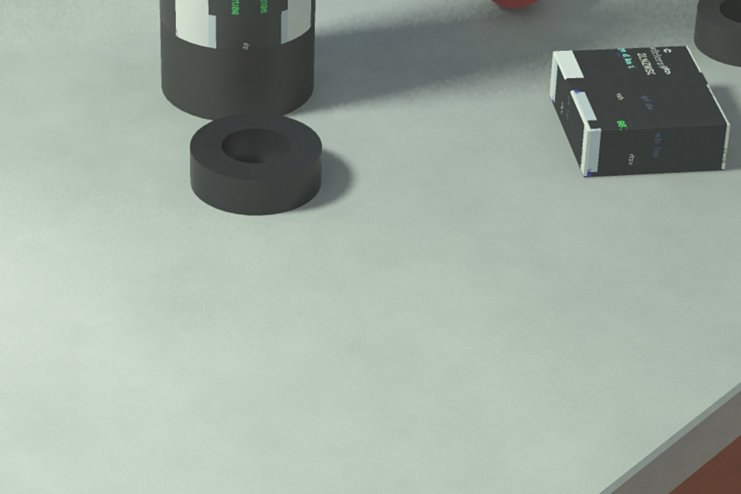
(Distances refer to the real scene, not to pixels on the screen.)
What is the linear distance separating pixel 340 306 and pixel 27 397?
14.5cm

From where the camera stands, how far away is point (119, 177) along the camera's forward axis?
1.123 meters

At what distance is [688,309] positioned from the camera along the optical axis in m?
1.044

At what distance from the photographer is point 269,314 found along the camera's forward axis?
1.031 metres

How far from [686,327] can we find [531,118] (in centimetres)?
18.6

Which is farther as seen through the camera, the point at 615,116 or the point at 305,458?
the point at 615,116

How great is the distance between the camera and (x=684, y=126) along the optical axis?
1126 mm

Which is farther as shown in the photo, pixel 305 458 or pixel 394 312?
pixel 394 312

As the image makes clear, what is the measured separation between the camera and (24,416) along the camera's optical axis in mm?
966

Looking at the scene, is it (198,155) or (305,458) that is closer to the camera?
(305,458)

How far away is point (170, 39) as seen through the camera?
1.163m

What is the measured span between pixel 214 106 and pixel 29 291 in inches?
6.61

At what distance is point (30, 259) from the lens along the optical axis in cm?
106.2

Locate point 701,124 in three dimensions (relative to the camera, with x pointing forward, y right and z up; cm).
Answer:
(112.8, 15.5, 5.7)

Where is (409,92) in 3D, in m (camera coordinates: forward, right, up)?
(1.199, 0.019, 0.077)

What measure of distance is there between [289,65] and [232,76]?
0.029 meters

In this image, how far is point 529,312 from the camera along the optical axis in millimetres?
1039
